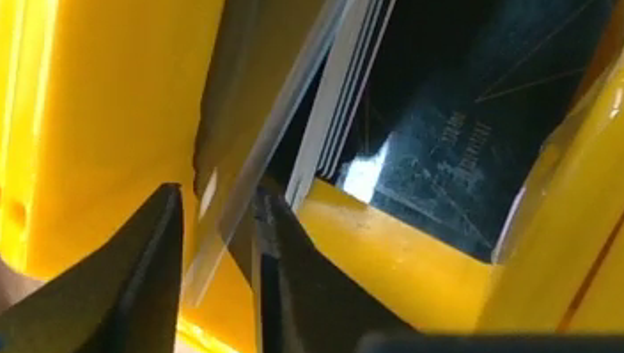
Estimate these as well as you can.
Is the spot at [158, 151] farther from the camera than the spot at [541, 70]? Return a boolean. true
Compared with the spot at [557, 93], is the spot at [117, 272] closer to the camera? Return a boolean. true
Check: the spot at [220, 52] nearer than 5.1 in to camera? Return a boolean. false
Camera-to-spot at [245, 185] range (inches)? about 8.0 in
I'd like the distance from the camera to the spot at [591, 135]. Measure in inches. about 4.6 in
What is the distance between the spot at [117, 272] and the spot at [158, 151], measured point to point (inches)? about 4.4 in
Can you estimate how far the spot at [591, 135] is from the spot at [541, 70] (inches)? about 2.2 in
Tell me how far it is between the spot at [220, 52] and the spot at [245, 185]. Measure in inches. about 1.5 in
